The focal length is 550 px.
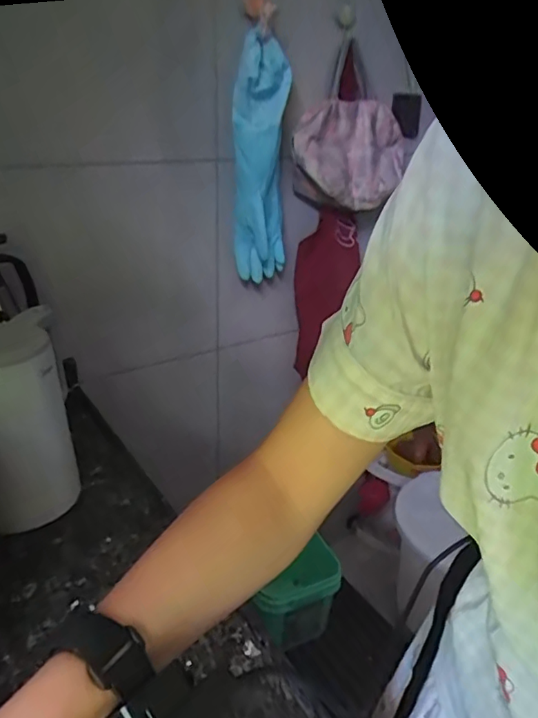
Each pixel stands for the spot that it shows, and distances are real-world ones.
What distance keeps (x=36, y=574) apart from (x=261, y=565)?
42.5 centimetres

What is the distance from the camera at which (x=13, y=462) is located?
767 millimetres

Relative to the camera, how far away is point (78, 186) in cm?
84.7

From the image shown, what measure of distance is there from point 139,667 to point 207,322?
959 millimetres

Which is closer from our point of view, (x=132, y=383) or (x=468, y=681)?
(x=468, y=681)

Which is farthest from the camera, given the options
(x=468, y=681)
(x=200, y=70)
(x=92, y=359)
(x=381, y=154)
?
(x=381, y=154)

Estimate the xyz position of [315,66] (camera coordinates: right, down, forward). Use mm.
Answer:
(89, -561, 1053)

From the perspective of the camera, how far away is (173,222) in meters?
1.04

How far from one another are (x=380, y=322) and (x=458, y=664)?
30.6 centimetres

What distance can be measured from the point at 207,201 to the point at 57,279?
340 millimetres

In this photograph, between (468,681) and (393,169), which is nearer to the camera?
(468,681)

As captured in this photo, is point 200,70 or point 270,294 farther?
point 270,294

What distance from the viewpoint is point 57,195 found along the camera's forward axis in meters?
0.83

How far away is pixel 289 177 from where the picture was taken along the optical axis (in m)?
1.10

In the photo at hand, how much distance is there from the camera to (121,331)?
1069mm

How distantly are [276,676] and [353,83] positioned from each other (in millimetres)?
1044

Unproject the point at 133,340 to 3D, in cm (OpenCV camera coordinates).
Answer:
(-27.1, -3.8, 109.5)

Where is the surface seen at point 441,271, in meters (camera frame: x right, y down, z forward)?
(0.088, -0.044, 0.279)

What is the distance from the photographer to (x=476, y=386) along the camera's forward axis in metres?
0.27

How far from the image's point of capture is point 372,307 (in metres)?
0.30

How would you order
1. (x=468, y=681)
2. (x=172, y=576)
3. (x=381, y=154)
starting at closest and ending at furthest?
(x=172, y=576) → (x=468, y=681) → (x=381, y=154)

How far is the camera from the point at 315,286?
1.26 m

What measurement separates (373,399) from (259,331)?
0.95 m
